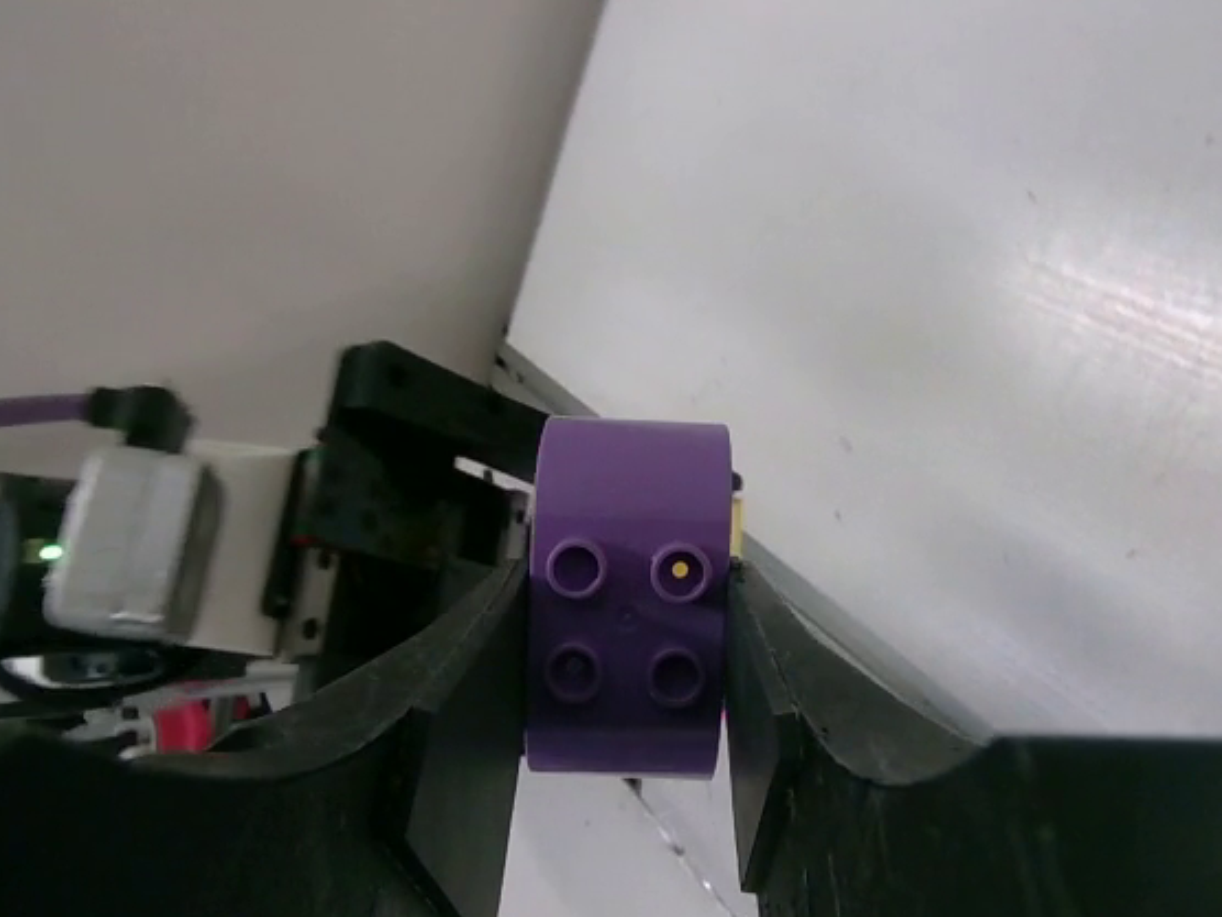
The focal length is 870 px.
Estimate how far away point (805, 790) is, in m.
0.061
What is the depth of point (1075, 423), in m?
0.400
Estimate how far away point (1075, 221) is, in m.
0.405
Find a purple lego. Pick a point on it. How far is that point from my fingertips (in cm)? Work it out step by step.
Where the fingertips would meet: pixel (627, 577), depth ≈ 14.9 cm
Purple lego: pixel (629, 555), depth ≈ 13.5 cm
Ahead = object depth - fingertip depth = 13.5 - 14.9 = -1.4 cm
Right of the fingertips ≈ 0.1 cm
Down from the fingertips ≈ -0.5 cm
Total distance = √(ahead² + right² + down²) = √((-1.4)² + 0.1² + (-0.5)²) = 1.5 cm
